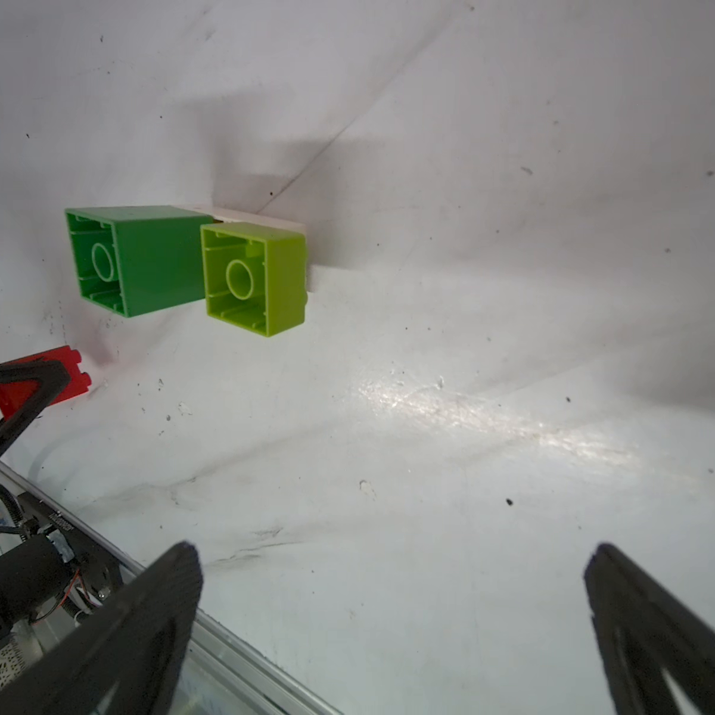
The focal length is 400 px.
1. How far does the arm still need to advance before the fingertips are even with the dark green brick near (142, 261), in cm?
Approx. 7.4 cm.
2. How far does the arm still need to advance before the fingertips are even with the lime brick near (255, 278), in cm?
Approx. 6.8 cm.
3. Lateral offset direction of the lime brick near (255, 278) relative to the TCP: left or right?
Left.
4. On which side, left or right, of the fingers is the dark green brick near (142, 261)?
Left.
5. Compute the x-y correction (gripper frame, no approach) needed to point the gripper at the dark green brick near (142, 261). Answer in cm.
8.8 cm left, 5.0 cm up.
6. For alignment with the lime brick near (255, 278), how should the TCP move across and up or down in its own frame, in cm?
4.8 cm left, 4.6 cm up.
